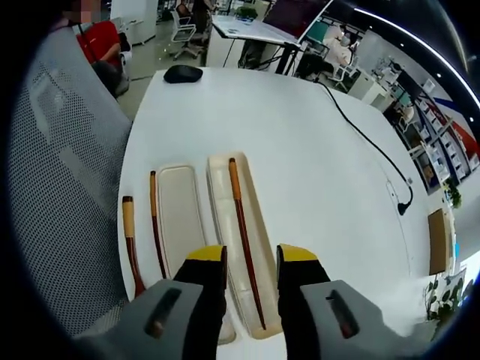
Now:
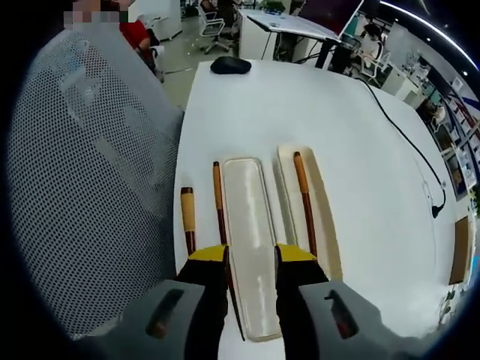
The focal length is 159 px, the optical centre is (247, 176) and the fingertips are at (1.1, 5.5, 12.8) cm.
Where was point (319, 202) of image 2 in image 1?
[253, 208]
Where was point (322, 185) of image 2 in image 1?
[255, 191]
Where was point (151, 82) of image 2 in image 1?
[103, 94]
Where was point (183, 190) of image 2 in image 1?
[124, 199]
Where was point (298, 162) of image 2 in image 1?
[233, 168]
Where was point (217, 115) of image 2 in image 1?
[162, 124]
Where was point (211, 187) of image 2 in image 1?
[148, 195]
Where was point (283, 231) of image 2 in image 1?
[214, 236]
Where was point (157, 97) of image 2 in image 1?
[107, 109]
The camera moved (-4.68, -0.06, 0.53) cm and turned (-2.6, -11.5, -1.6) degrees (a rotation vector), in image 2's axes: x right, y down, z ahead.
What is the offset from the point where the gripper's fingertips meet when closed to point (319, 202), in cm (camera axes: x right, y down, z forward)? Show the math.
In image 1: (253, 208)
Lens distortion: too large to triangulate
Estimated depth ≈ 18.9 cm
Right of the camera ≈ 9.4 cm
Down from the camera ≈ 3.4 cm
Offset = (right, down, depth) − fingertips = (9.4, 3.4, 18.9) − (1.1, 5.5, 12.8) = (8.3, -2.1, 6.1) cm
If I closed now, would that point be between the fingertips? no
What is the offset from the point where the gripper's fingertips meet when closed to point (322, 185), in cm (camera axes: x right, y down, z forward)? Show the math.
In image 1: (255, 191)
Lens distortion: too large to triangulate
Estimated depth ≈ 18.4 cm
Right of the camera ≈ 9.5 cm
Down from the camera ≈ 1.1 cm
Offset = (right, down, depth) − fingertips = (9.5, 1.1, 18.4) − (1.1, 5.5, 12.8) = (8.4, -4.4, 5.6) cm
If I closed now, would that point be between the fingertips? no
